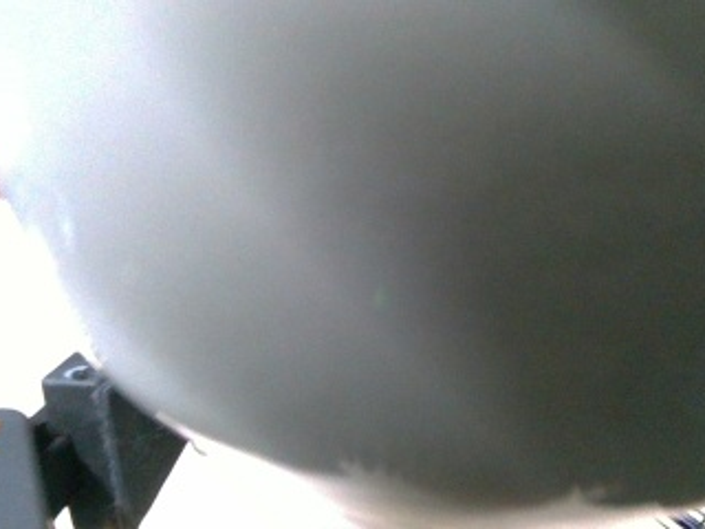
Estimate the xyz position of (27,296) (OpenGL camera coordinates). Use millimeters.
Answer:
(-185, -18, -279)

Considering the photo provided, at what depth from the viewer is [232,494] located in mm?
179

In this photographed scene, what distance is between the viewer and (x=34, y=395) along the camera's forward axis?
219 mm

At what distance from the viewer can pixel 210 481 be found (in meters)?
0.184

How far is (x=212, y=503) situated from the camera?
177mm

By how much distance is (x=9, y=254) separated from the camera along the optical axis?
1.031 feet

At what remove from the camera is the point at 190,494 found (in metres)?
0.179

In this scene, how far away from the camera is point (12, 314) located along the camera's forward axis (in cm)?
26.5

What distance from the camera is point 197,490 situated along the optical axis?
181mm

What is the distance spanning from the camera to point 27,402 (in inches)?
8.49
